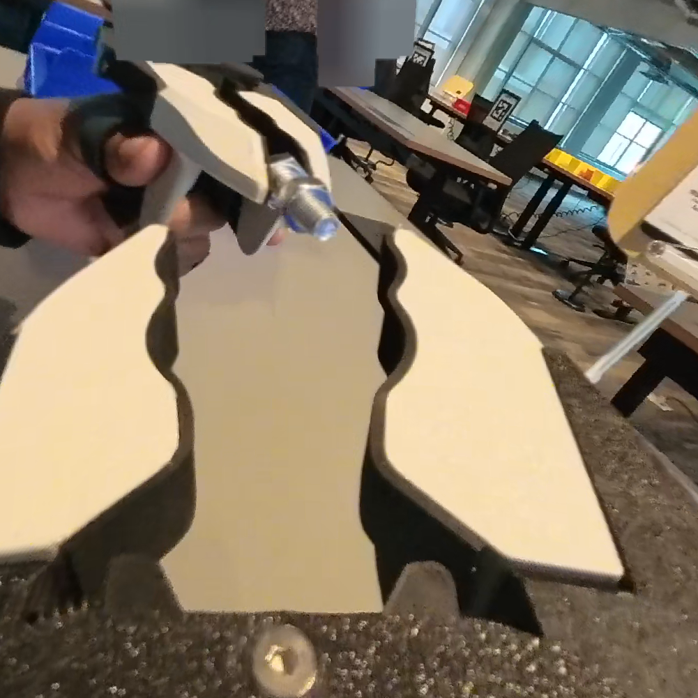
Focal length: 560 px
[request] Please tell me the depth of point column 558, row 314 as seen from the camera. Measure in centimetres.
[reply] Maybe 390.3 centimeters.
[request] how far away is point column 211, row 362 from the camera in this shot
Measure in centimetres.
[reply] It's about 34.9 centimeters away.
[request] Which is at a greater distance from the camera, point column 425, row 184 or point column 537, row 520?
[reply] point column 425, row 184
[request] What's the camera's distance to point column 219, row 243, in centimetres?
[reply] Roughly 48.7 centimeters from the viewpoint.
